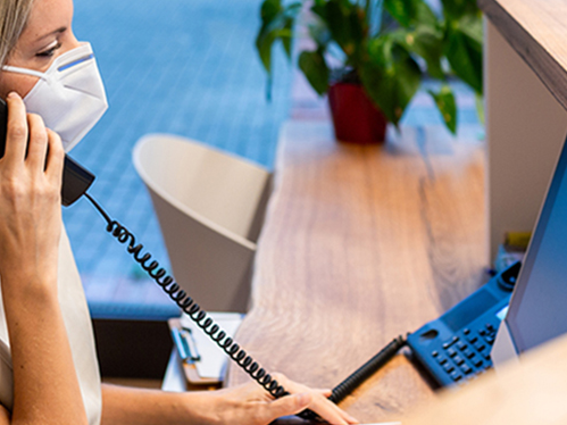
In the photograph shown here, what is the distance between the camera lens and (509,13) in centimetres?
127

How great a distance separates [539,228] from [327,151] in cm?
133

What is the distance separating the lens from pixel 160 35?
10.5 feet

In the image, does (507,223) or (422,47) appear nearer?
(507,223)

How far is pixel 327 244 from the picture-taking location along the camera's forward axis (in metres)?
2.01

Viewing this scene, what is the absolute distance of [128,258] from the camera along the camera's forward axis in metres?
3.16

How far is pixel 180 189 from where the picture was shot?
2.51 metres

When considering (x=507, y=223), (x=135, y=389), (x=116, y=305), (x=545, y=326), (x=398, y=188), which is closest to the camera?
(x=545, y=326)

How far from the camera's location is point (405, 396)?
4.51 feet

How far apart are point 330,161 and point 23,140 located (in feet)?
4.92

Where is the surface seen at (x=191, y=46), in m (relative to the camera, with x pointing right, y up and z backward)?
(-0.32, 0.58, -3.19)

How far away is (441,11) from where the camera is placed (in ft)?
9.19

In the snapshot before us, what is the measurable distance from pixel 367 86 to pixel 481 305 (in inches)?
44.5

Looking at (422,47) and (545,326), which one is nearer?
(545,326)

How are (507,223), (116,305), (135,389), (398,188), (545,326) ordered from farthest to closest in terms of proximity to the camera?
(116,305)
(398,188)
(507,223)
(135,389)
(545,326)

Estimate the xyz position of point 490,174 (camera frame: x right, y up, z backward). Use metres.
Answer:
(0.37, 0.07, -1.68)

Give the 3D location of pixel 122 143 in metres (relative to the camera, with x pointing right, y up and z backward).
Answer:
(-0.55, 0.24, -3.14)

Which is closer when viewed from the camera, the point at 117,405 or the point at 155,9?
the point at 117,405

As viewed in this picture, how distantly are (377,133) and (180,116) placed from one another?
32.3 inches

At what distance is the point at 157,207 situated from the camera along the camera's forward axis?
7.34 ft

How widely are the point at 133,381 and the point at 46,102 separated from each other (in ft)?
6.49

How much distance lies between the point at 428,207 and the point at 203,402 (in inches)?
41.5

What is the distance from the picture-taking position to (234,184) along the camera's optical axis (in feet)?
8.50
